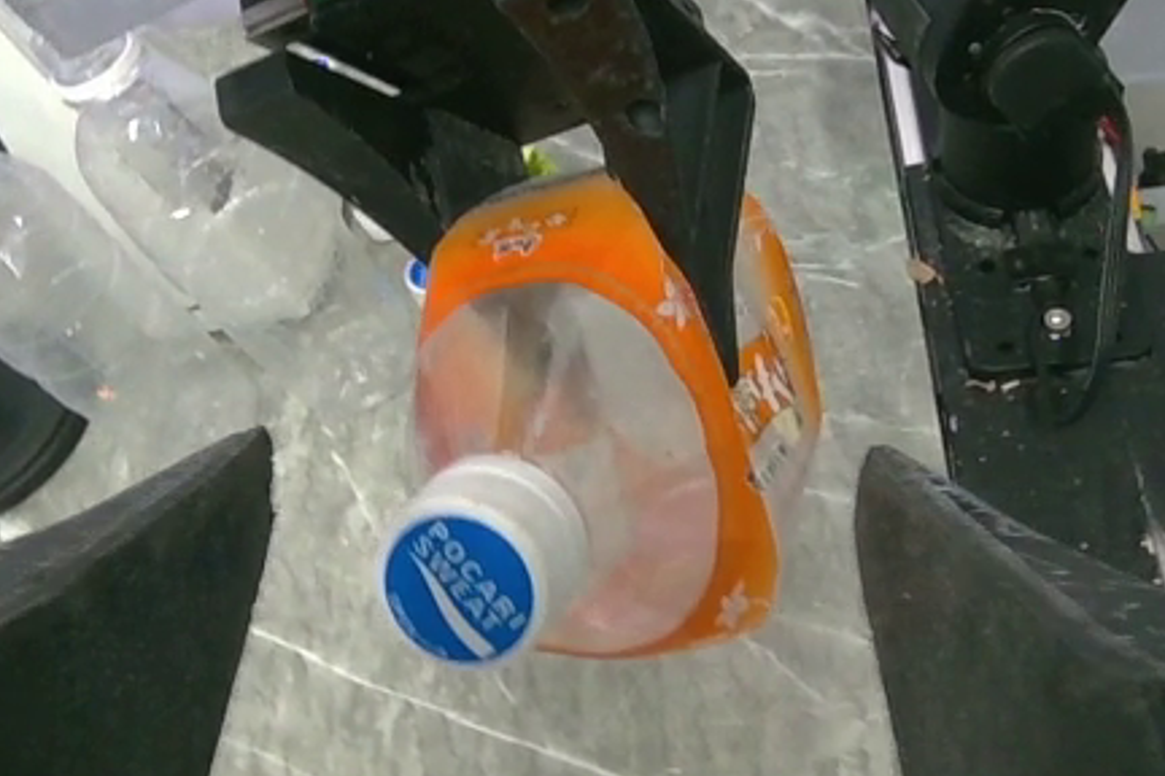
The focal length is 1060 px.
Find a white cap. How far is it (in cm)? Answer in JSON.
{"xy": [486, 559], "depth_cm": 15.9}
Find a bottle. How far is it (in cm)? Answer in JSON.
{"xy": [605, 497], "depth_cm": 19.8}
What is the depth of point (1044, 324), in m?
0.41
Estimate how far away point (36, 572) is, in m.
0.10
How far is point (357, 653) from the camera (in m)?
0.42
